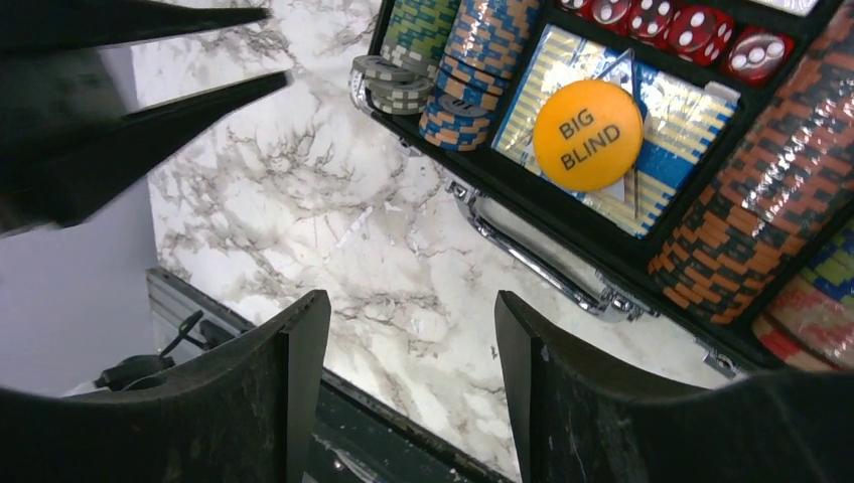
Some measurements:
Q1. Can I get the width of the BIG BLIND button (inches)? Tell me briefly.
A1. The estimated width of the BIG BLIND button is 1.9 inches.

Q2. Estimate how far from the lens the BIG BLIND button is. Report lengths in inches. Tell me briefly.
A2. In camera coordinates, the BIG BLIND button has a depth of 7.5 inches.

